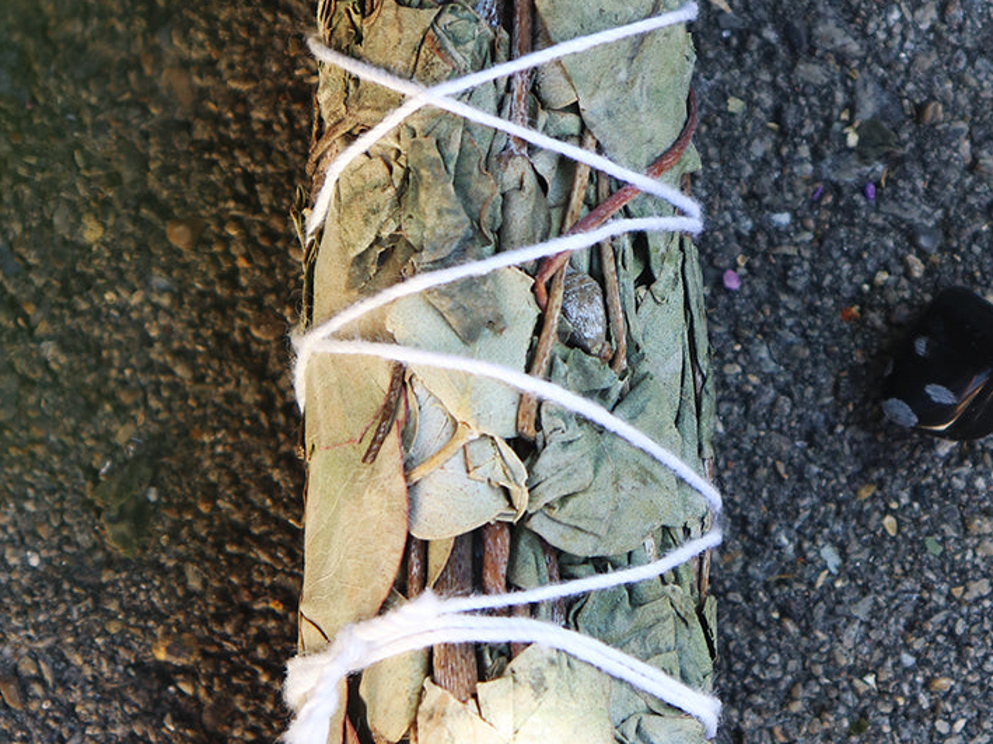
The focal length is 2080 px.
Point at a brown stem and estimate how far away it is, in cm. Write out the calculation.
Location: (555, 300)
Endpoints: (524, 437), (591, 132)
Span in the image = sqrt((591 - 524)^2 + (437 - 132)^2) = 312 px
Physical span: about 2.3 cm
Depth = focal length * physical span / span in the image = 2080 * 2.3 / 312 = 15.3 cm
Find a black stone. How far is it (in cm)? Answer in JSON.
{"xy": [960, 369], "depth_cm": 17.8}
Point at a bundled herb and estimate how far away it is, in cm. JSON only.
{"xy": [588, 321], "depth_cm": 15.5}
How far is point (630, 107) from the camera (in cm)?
15.6
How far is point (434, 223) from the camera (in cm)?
14.9
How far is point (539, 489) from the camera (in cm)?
15.0
